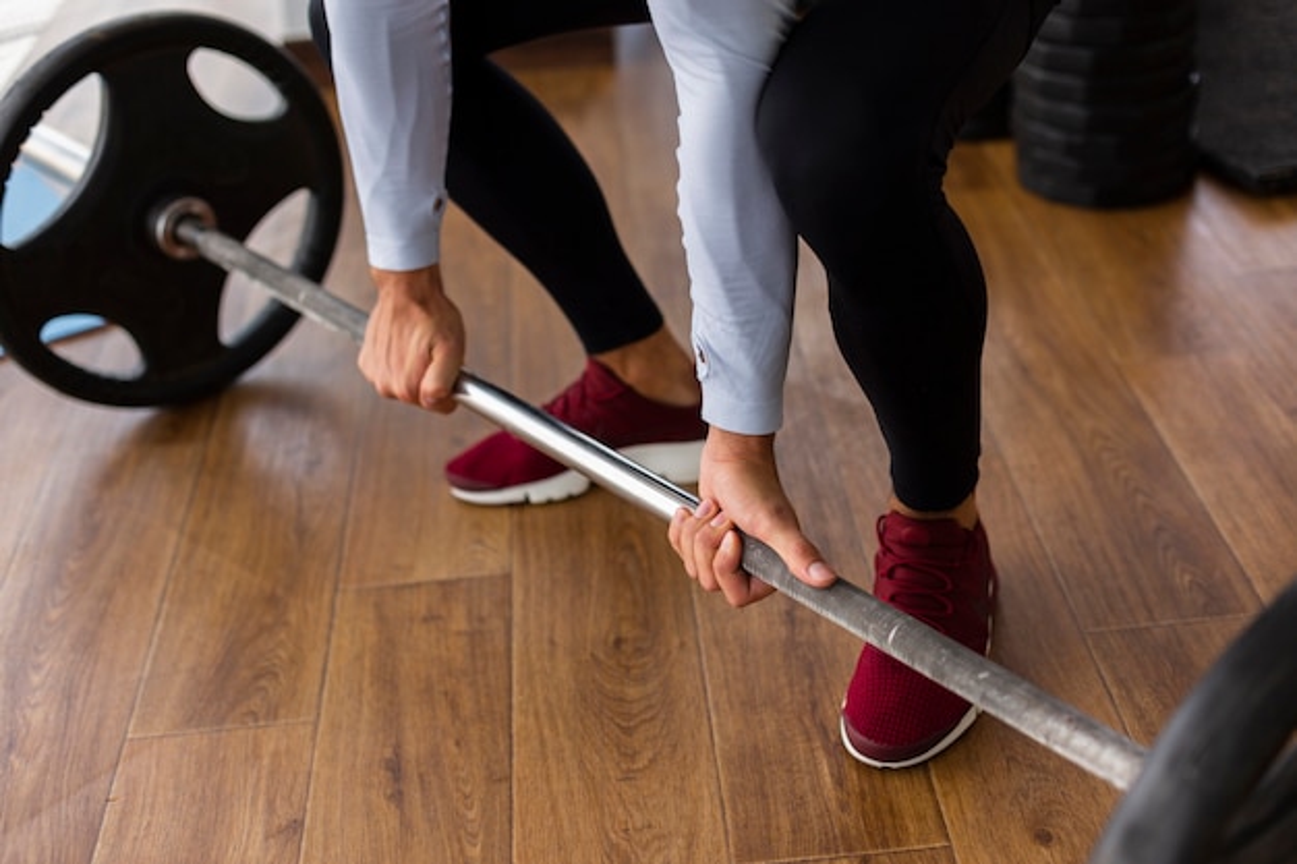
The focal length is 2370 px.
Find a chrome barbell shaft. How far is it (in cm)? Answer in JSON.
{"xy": [761, 558], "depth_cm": 204.9}
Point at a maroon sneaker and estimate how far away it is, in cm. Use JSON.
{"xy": [595, 419], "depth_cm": 257.0}
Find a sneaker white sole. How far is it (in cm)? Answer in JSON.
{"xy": [579, 483], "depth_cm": 257.3}
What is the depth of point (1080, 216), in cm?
306.5
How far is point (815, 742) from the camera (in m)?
2.227
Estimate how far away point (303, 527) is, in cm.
256.9
